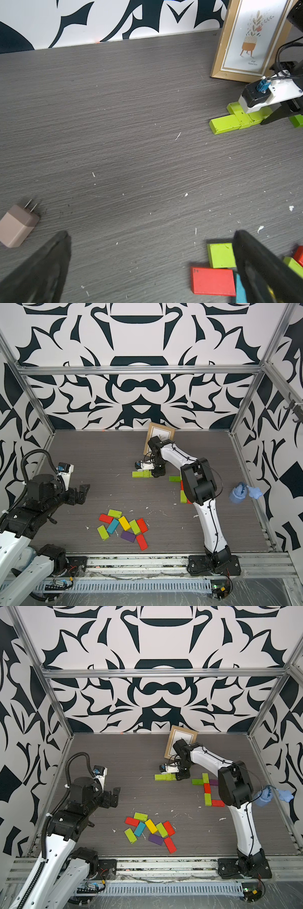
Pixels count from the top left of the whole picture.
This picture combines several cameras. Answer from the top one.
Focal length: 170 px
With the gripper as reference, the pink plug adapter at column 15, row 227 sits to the left.
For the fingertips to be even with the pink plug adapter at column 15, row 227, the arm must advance 11.2 centimeters.
